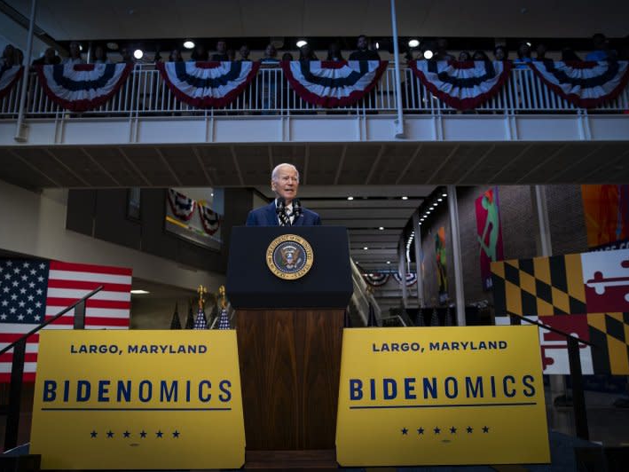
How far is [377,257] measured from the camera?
3974cm

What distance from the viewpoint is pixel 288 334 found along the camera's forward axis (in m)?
2.63

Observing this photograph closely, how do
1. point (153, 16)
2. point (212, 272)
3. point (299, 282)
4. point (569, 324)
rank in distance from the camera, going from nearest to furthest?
point (299, 282)
point (569, 324)
point (153, 16)
point (212, 272)

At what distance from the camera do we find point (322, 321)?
8.70 ft

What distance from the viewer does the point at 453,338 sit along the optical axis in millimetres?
3002

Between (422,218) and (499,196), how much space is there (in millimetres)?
11276

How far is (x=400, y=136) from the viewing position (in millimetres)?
8707

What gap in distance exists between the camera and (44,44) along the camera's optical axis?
13.4m

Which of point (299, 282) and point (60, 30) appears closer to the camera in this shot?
point (299, 282)

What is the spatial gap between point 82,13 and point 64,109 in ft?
18.2

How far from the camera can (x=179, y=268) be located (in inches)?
654

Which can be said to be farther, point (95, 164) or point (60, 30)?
point (60, 30)

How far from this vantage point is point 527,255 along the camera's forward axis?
16.3 meters

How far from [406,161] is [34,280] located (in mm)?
8698

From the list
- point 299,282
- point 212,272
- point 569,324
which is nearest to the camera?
point 299,282

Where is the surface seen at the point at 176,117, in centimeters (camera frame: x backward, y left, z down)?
(-872, 266, -229)

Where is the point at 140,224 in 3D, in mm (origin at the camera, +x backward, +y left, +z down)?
(-14119, 5449, -376)

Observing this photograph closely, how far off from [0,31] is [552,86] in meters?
13.3

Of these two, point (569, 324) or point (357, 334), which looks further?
point (569, 324)

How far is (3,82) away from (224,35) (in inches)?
264

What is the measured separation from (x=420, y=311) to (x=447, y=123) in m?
10.4

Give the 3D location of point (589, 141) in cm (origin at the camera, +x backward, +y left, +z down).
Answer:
(-882, -525, -180)

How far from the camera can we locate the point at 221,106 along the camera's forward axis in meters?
8.99
